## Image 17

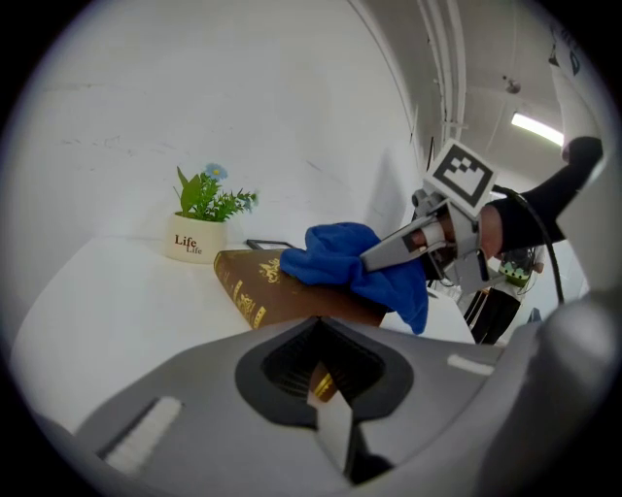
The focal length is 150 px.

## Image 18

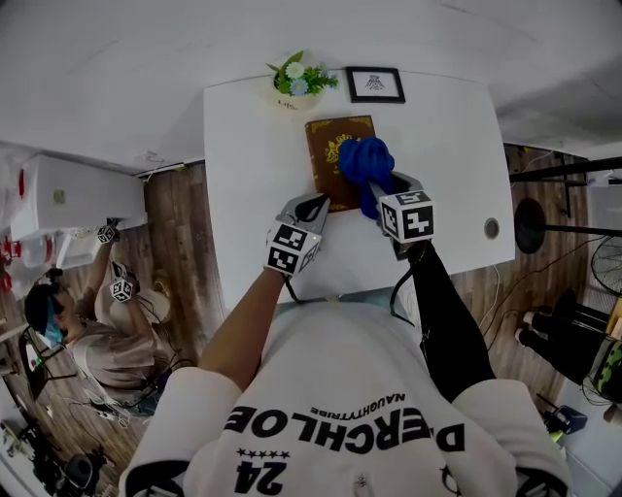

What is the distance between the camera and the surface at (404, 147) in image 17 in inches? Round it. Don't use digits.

Forty-five inches

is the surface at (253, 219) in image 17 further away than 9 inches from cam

Yes

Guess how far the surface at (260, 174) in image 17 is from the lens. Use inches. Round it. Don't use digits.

Fourteen inches

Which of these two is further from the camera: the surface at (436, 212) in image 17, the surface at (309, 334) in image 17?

The surface at (436, 212) in image 17

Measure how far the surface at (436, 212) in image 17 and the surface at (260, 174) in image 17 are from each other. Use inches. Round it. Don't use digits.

Fifteen inches

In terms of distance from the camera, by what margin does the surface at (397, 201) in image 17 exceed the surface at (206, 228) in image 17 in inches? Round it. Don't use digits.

Forty-seven inches

